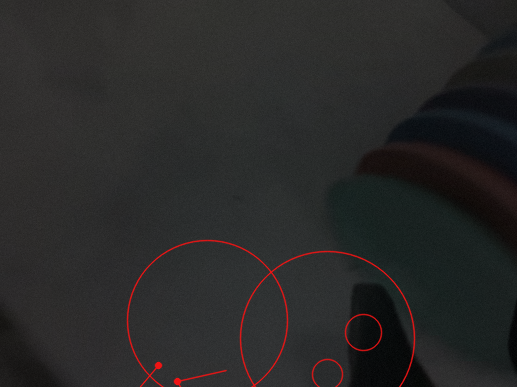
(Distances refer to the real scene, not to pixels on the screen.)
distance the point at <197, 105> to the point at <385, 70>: 208 millimeters
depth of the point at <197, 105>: 534 millimeters
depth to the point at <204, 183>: 510 millimeters
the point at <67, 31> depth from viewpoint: 566 millimeters
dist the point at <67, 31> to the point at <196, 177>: 234 millimeters
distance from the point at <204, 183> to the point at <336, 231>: 144 millimeters
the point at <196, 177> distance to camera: 512 millimeters
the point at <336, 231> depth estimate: 482 millimeters
